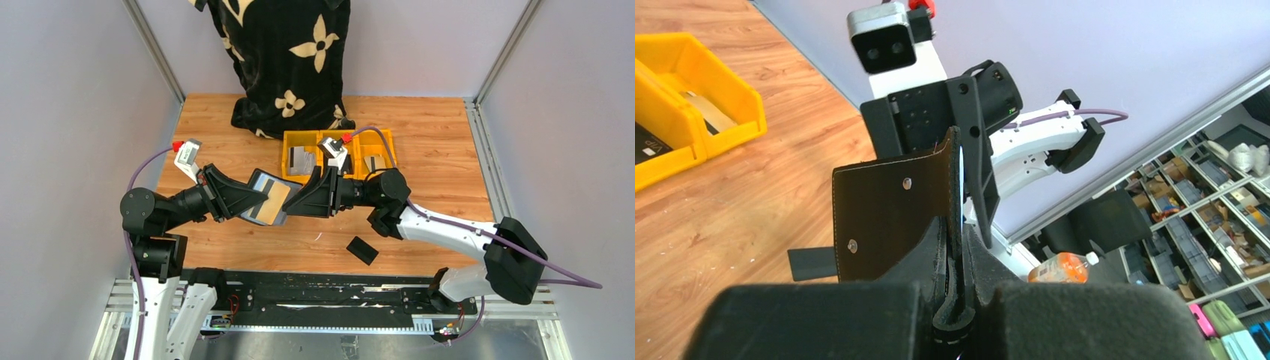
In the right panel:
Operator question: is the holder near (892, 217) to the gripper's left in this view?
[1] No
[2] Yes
[2]
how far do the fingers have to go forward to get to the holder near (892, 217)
0.013m
